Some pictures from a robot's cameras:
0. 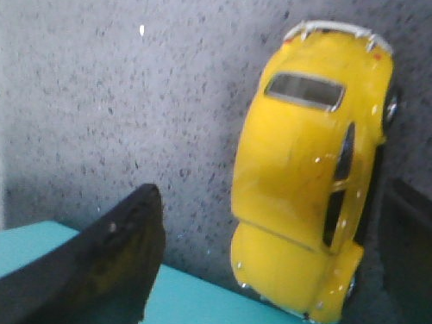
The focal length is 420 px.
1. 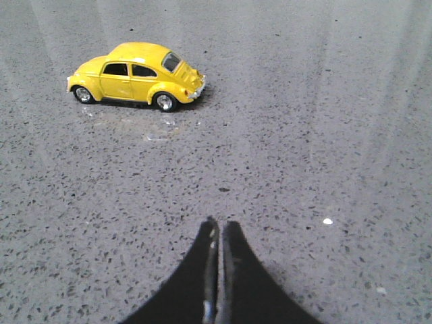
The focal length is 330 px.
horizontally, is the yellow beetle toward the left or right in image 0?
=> Right.
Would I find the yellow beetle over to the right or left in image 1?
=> Left.
